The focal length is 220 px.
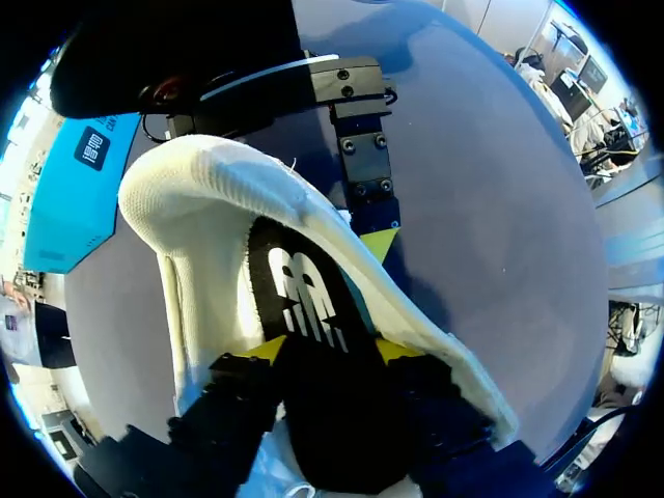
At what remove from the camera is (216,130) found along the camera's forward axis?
0.074 m

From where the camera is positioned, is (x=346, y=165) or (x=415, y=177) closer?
(x=346, y=165)

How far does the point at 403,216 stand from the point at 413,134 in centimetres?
7.6

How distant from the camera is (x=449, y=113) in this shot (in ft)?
0.507

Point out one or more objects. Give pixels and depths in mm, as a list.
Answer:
- insole [306, 296]: 99 mm

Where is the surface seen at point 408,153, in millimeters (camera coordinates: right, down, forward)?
(62, -80, 152)

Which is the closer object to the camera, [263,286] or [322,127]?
[263,286]

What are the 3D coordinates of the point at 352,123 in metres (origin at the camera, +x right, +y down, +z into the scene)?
(0.009, -0.053, 0.078)

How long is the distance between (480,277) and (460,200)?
0.060 m

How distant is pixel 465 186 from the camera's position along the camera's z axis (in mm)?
144

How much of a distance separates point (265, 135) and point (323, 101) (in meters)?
0.126

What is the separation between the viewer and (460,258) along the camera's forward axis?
13.8 cm

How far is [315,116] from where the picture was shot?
0.541 feet

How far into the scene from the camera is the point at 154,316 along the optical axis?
0.155 meters

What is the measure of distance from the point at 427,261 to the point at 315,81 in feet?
0.416

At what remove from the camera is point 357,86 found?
0.203ft

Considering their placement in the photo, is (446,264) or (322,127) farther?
(322,127)

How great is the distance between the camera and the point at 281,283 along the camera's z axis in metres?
0.100
